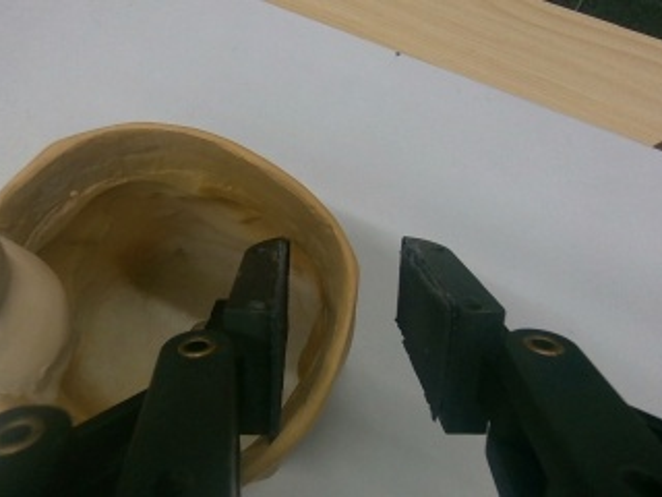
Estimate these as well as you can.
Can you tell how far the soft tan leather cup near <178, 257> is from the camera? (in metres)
0.143 metres
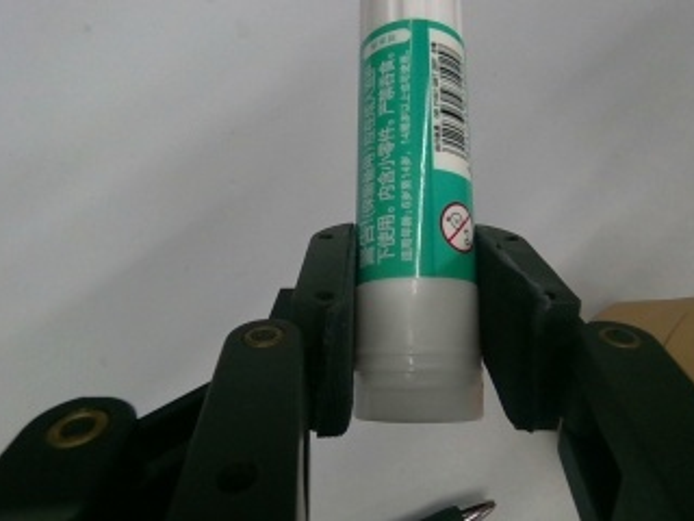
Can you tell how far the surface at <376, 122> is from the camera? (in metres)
0.089 metres
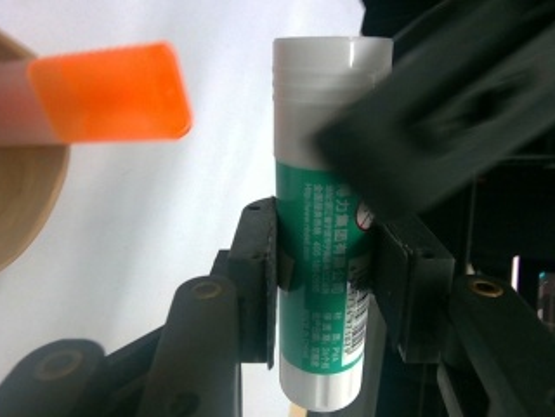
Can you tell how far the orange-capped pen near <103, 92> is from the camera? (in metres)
0.095 metres
